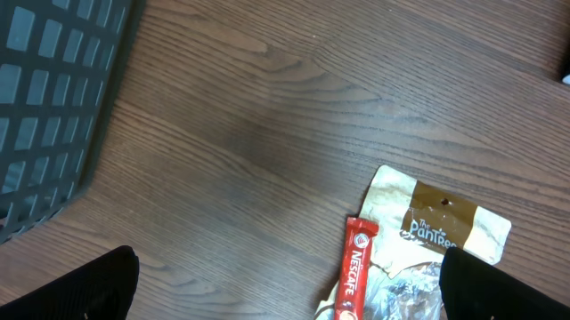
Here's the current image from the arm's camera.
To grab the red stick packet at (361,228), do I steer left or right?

I'd say right.

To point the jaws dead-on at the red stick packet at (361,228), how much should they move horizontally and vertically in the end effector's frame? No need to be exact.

Go 3 inches right and 5 inches down.

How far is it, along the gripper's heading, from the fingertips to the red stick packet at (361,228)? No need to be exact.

That'd be 7 inches.

